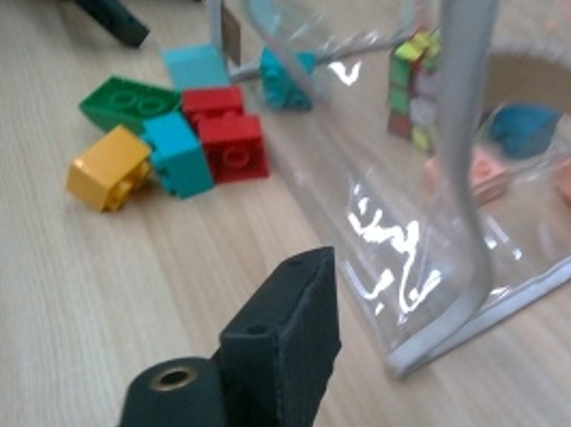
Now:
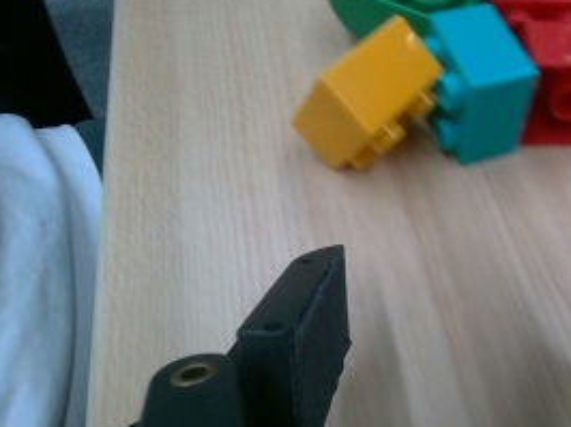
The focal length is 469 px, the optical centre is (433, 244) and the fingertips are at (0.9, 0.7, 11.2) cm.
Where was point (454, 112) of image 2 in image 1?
[163, 172]
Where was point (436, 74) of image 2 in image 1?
[145, 153]
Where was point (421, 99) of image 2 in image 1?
[141, 167]
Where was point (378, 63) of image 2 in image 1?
[109, 152]
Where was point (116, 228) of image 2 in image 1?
out of view
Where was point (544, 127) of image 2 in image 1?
[226, 172]
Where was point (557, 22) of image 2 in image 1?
[220, 118]
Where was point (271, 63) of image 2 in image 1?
[51, 156]
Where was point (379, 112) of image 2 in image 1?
[113, 177]
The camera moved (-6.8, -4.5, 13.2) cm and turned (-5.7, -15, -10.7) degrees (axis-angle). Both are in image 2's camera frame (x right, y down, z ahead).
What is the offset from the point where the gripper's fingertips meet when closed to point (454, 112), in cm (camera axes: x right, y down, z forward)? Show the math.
In image 1: (163, 172)
Lens distortion: small
With the camera's turn undone = (163, 172) rotated by (5.7, 15, 10.7) degrees = (323, 99)
Parallax in x = 323 − 454 = -131 px
Pixels from centre = 323 − 433 = -110 px
Depth = (focal length × move right − pixels from centre × move ahead) / parallax = (469 × (-6.8) − (-110) × 13.2) / (-131) = (-3189.2 − (-1452)) / (-131) = -1737.2 / (-131) = 13.3 cm
Right of the camera = (x − centre x) × depth / focal length = (454 − 433) × 13.3 / 469 = 0.6 cm
Down from the camera = (y − centre y) × depth / focal length = (112 − 244) × 13.3 / 469 = -3.7 cm
Offset = (right, down, depth) − fingertips = (0.6, -3.7, 13.3) − (0.9, 0.7, 11.2) = (-0.3, -4.4, 2.1) cm
Is that point where the fingertips would close? no
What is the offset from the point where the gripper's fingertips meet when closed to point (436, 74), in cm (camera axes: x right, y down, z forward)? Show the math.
In image 1: (145, 153)
Lens distortion: small
With the camera's turn undone = (145, 153) rotated by (5.7, 15, 10.7) degrees = (311, 79)
Parallax in x = 311 − 436 = -125 px
Pixels from centre = 311 − 433 = -122 px
Depth = (focal length × move right − pixels from centre × move ahead) / parallax = (469 × (-6.8) − (-122) × 13.2) / (-125) = (-3189.2 − (-1610.4)) / (-125) = -1578.8 / (-125) = 12.6 cm
Right of the camera = (x − centre x) × depth / focal length = (436 − 433) × 12.6 / 469 = 0.1 cm
Down from the camera = (y − centre y) × depth / focal length = (74 − 244) × 12.6 / 469 = -4.6 cm
Offset = (right, down, depth) − fingertips = (0.1, -4.6, 12.6) − (0.9, 0.7, 11.2) = (-0.8, -5.3, 1.4) cm
Is that point where the fingertips would close? no
